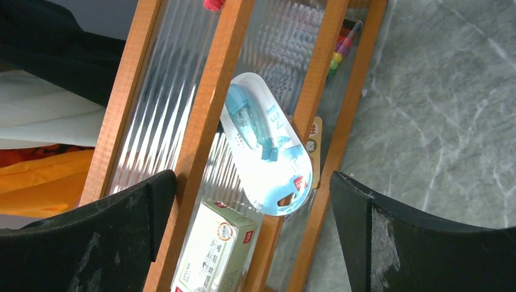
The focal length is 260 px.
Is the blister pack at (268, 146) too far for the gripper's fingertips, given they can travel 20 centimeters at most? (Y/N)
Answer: N.
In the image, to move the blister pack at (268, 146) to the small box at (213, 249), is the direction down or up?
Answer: down
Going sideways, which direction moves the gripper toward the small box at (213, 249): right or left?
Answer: left
